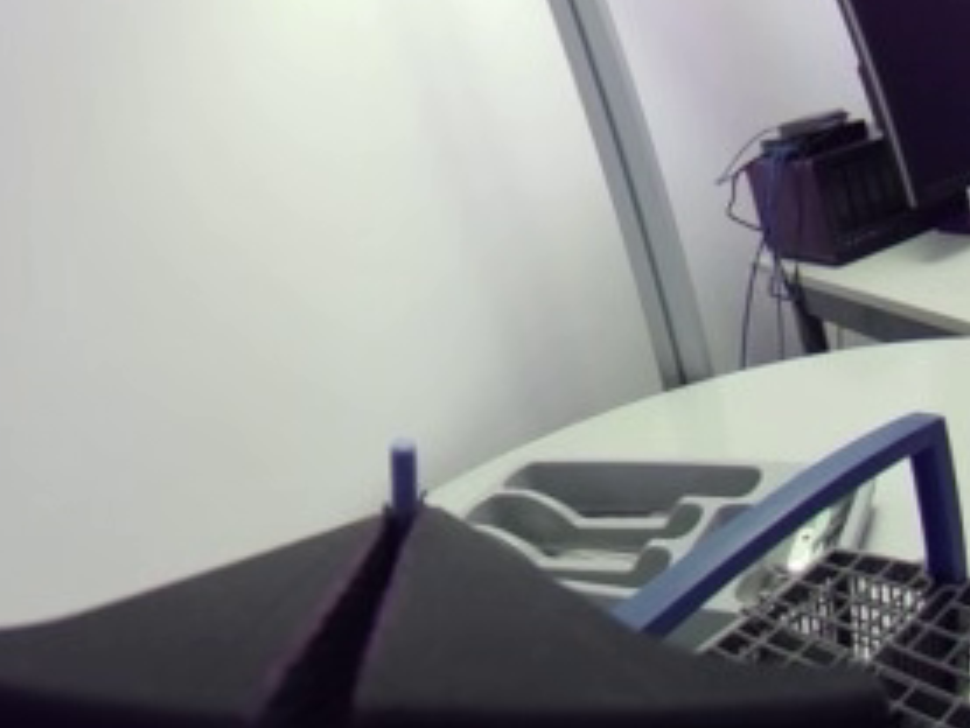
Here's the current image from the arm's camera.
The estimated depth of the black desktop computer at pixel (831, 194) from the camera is one thousand two hundred fifty millimetres.
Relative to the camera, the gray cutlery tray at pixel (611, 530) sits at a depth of six hundred sixty-three millimetres.
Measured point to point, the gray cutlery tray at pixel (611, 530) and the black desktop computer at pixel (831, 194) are eight hundred ninety-one millimetres apart.
